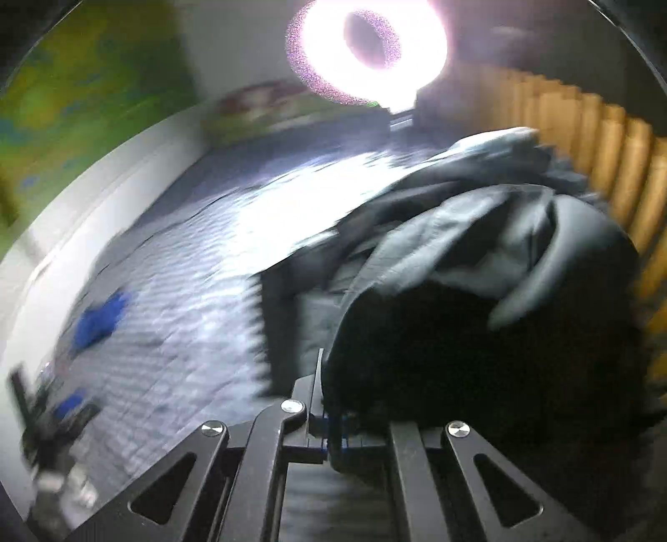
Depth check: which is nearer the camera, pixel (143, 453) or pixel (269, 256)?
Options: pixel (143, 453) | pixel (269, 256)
pixel (143, 453)
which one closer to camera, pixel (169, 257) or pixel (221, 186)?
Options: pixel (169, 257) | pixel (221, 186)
pixel (169, 257)
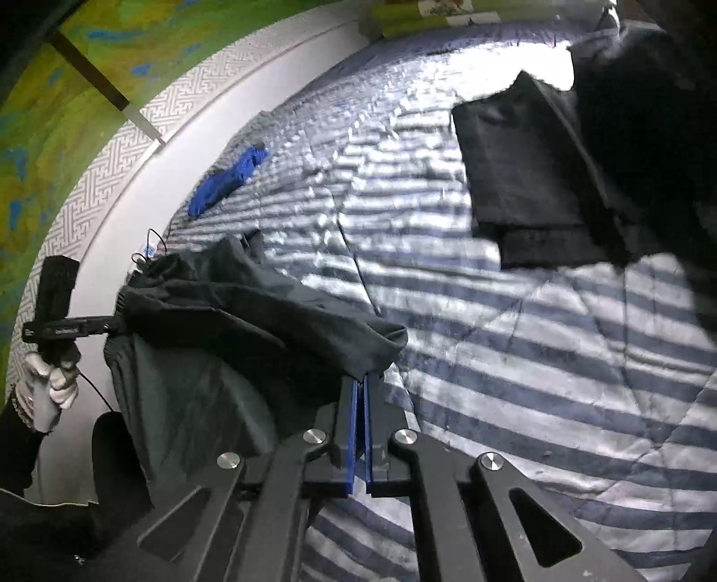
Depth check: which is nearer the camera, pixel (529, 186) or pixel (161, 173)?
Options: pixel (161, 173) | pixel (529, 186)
pixel (529, 186)
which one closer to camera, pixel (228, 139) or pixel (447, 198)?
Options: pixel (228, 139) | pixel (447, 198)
pixel (447, 198)
